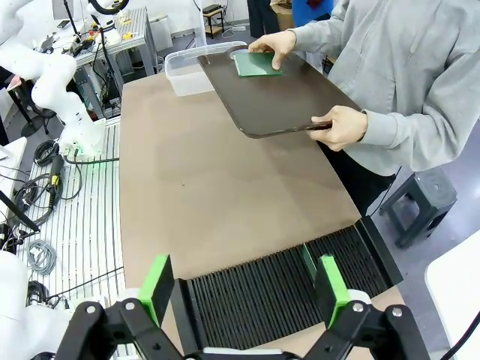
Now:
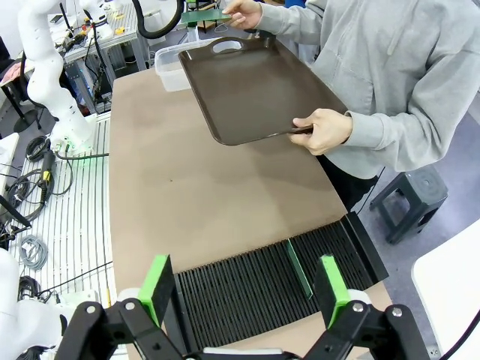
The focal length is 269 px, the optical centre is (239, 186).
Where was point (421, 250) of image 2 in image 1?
[431, 254]
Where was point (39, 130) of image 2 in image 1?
[46, 135]
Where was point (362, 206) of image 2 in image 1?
[375, 210]
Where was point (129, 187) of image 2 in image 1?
[140, 191]
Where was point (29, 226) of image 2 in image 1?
[37, 230]
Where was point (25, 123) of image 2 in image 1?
[32, 128]
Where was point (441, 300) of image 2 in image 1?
[454, 303]
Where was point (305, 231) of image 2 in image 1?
[320, 235]
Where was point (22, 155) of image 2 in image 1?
[30, 159]
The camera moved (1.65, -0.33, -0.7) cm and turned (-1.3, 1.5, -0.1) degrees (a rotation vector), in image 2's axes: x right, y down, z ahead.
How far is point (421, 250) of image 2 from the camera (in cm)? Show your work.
Same point in image 1: (431, 254)
Lens distortion: too large to triangulate
Depth by eye ≈ 143.7 cm
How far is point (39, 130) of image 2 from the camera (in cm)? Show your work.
Same point in image 1: (46, 135)
Lens distortion: too large to triangulate
Depth by eye ≈ 218.6 cm
